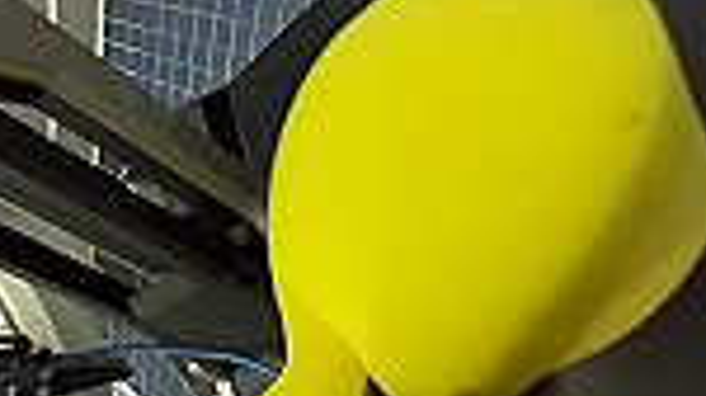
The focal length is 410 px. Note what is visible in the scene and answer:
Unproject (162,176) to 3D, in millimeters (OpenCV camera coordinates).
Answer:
(-105, -12, 223)

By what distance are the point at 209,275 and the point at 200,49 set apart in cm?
73.7

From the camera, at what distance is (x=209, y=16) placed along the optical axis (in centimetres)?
79.5

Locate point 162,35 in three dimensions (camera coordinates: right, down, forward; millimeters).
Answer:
(-410, -349, 872)

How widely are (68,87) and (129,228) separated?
7.1 cm

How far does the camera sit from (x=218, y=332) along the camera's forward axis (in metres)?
0.267

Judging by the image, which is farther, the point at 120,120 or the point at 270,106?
the point at 270,106

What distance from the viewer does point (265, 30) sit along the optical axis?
28.83 inches

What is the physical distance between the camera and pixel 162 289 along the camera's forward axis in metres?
0.239

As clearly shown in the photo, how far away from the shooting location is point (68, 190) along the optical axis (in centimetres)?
17.0

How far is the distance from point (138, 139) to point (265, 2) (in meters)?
0.609

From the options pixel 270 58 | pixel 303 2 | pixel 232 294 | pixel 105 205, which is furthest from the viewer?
pixel 303 2

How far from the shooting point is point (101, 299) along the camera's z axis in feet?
0.782

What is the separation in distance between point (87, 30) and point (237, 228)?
100.4cm

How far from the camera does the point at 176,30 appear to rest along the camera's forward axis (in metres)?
0.847

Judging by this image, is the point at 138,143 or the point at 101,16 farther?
the point at 101,16

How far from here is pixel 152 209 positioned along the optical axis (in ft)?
0.648

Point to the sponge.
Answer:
(482, 205)
